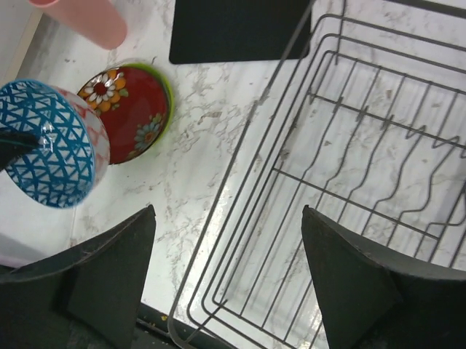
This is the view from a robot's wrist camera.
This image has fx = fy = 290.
the dish rack near 353,134 sideways distance from gripper - 0.163 meters to the right.
sideways move to the patterned bowl near 60,171 - 0.166 meters to the left.
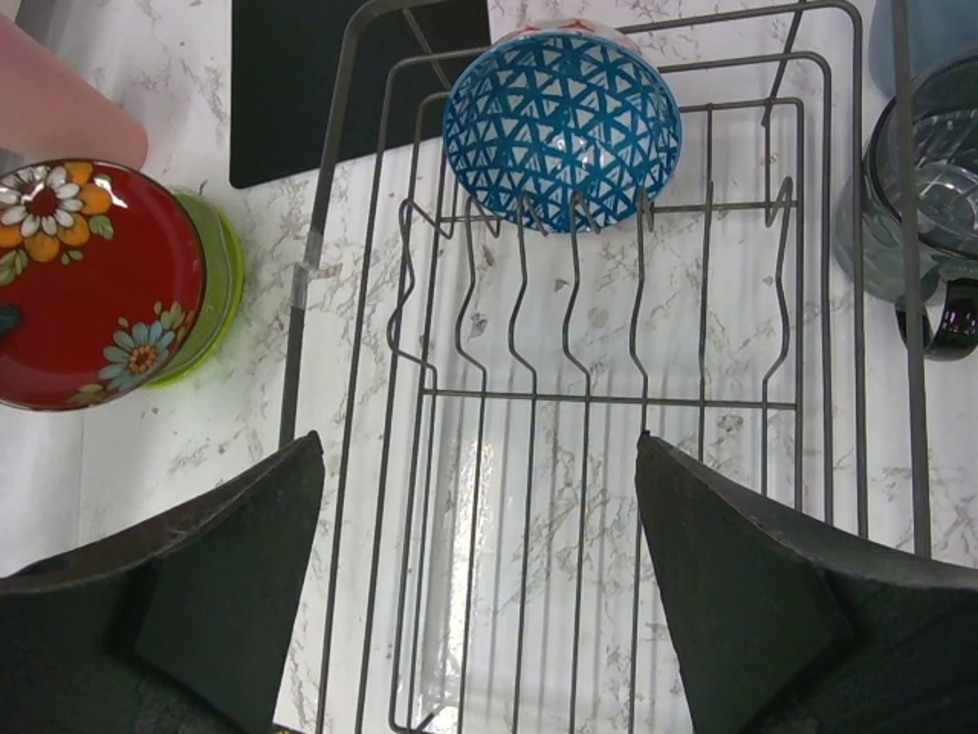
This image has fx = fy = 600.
the dish rack near 521,350 sideways distance from gripper - 0.025 meters to the right.
sideways move to the patterned bowl near 561,110 - 0.046 meters to the right.
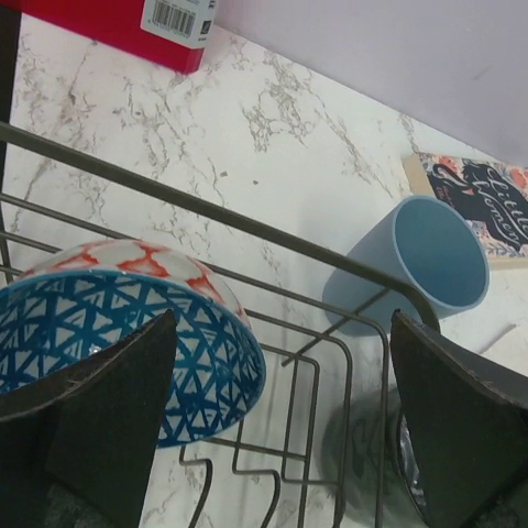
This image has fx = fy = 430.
the patterned bowl near 76,303 sideways distance from gripper - 0.100 meters to the left.
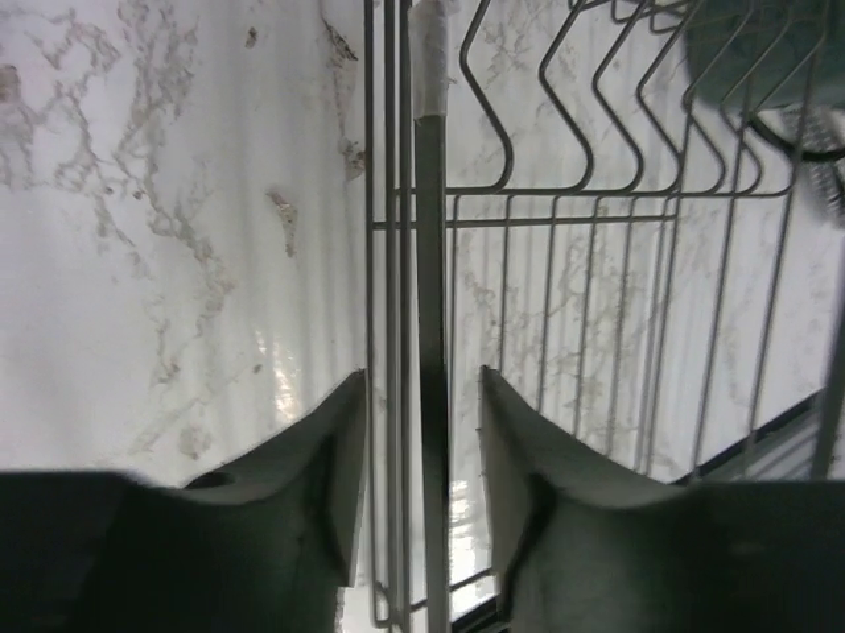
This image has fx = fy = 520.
the dish rack near 549,220 sideways distance from gripper - 0.068 meters to the right.
